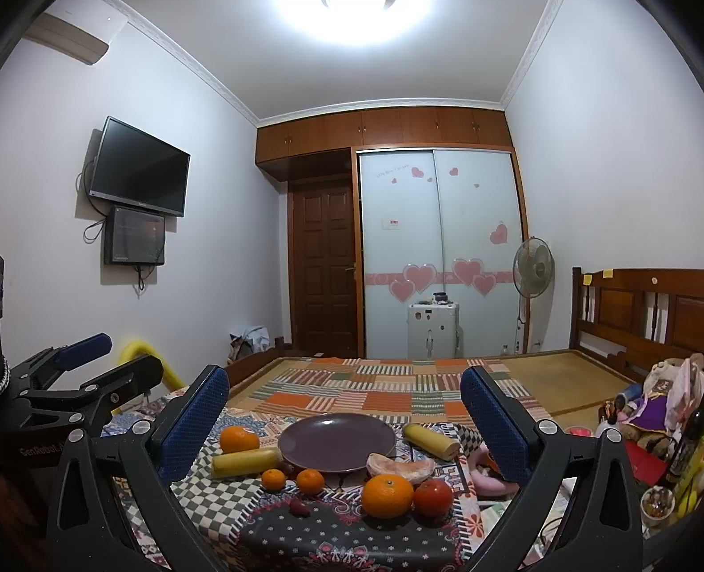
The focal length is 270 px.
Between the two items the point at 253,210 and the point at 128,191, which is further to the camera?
the point at 253,210

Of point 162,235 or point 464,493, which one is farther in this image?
point 162,235

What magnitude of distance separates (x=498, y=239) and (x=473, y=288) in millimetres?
494

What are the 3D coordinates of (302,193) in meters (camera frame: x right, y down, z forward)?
(-0.581, -1.107, 3.127)

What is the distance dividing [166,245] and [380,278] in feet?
5.634

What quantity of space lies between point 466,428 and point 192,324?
1.775 meters

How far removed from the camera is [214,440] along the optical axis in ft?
1.329

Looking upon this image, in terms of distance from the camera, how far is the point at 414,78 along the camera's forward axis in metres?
1.869

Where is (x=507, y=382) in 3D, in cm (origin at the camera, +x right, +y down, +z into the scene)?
(70.6, 42.8, 104.6)

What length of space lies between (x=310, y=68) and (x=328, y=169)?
48.69 inches

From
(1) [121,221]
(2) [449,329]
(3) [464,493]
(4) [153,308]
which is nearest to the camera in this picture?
(3) [464,493]

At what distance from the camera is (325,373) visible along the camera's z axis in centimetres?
134.3

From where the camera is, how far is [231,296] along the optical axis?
217.2 centimetres

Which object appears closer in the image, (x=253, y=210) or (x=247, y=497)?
(x=247, y=497)

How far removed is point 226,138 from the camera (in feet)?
6.459

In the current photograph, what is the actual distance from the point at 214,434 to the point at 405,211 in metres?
2.248

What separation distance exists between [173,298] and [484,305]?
7.842ft

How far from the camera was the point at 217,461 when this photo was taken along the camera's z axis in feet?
0.988

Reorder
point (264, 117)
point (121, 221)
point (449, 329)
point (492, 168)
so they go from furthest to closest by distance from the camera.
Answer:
point (264, 117), point (492, 168), point (449, 329), point (121, 221)

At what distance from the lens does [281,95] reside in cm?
206.7

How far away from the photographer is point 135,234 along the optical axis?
109.4cm

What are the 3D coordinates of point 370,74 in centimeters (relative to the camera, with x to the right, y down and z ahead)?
(16.9, -181.2, 183.9)

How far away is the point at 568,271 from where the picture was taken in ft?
4.754
